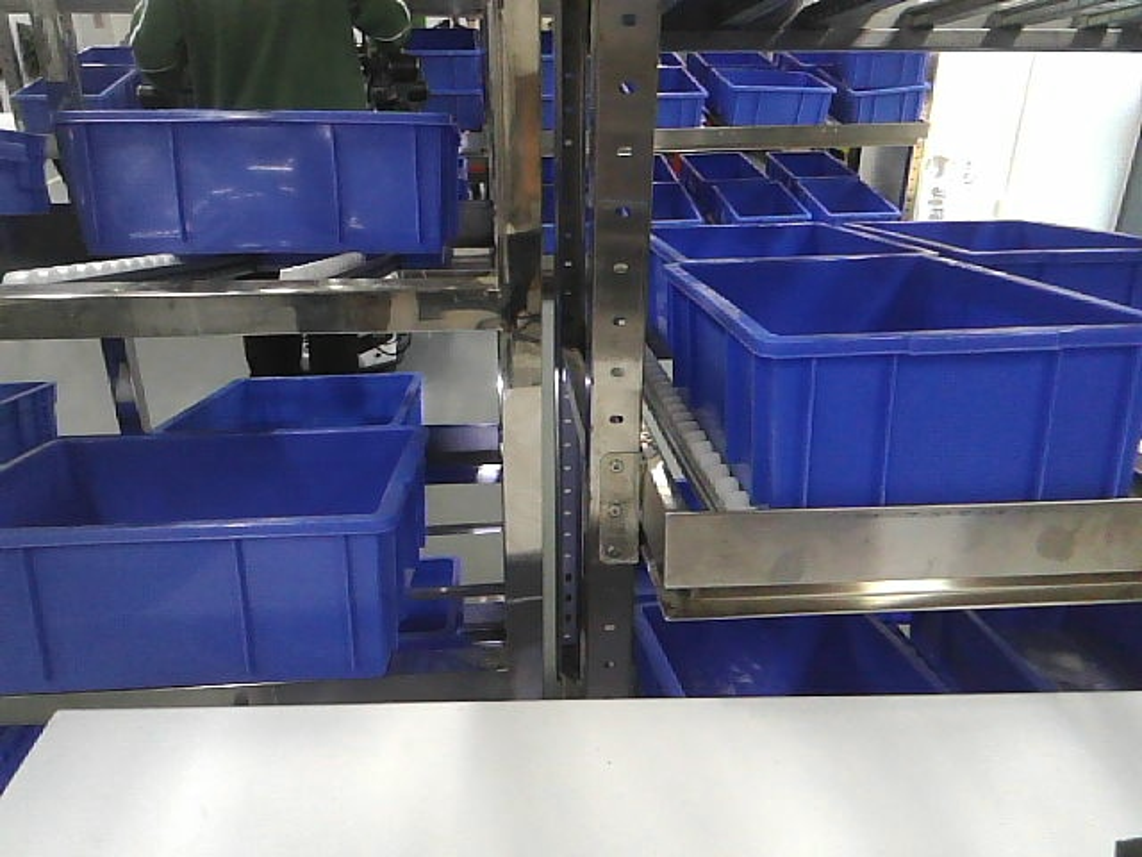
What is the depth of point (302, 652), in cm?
86.9
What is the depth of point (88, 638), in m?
0.853
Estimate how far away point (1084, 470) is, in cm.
75.6
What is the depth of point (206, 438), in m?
1.147
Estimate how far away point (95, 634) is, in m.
0.851
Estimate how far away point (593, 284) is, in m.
0.772
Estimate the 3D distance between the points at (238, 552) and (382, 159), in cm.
53.5
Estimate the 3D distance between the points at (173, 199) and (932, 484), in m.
0.946
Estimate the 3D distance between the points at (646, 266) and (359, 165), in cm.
50.9
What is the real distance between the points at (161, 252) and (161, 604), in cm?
49.3
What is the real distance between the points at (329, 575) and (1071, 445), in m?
0.681
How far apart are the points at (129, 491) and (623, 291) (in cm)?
75.8
